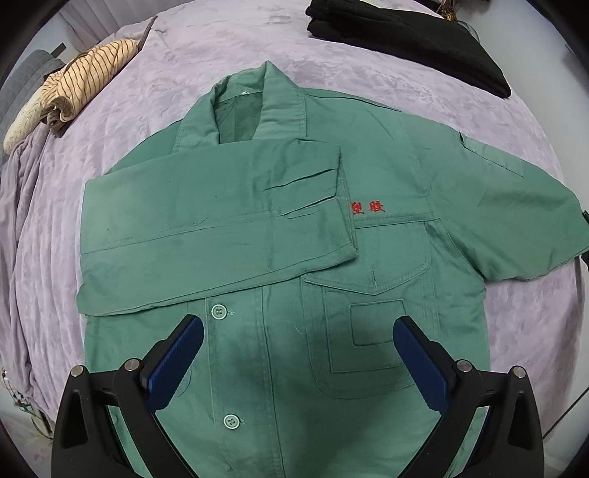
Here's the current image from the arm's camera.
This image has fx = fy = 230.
Checking: how far is the spot at [279, 196] from my camera right now in mm? A rough figure will do.
around 218 mm
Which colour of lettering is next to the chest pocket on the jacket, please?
Red lettering, just above the pocket
What's the depth to the green cotton work jacket at [279, 265] in mm? A rough figure will do.
around 207 mm
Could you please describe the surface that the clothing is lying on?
The clothing is lying on a pale, greyish-lilac fabric cover that looks like bedding.
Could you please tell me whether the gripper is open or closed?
It is open.
What depth would a depth sensor at the camera report for the spot at [257, 306] in mm? A rough figure will do.
around 202 mm
In terms of distance from the camera, by what margin does the spot at [134, 136] exceed the spot at [385, 275] in mm? A rough figure will do.
around 62 mm
